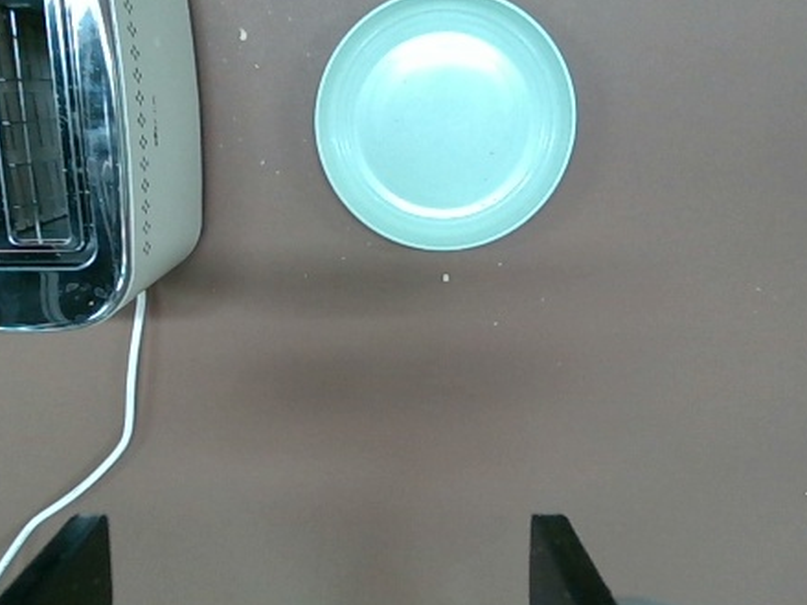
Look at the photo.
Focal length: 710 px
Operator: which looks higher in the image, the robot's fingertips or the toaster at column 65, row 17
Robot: the toaster at column 65, row 17
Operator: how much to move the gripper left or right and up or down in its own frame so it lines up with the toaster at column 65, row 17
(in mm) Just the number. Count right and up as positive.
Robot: [-153, +173]
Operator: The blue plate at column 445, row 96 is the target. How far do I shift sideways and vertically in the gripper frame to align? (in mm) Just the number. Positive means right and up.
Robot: [+70, +154]
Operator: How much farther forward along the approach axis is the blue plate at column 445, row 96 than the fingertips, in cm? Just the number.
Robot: 40.5
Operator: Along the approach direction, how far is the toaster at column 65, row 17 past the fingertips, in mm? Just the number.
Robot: 233
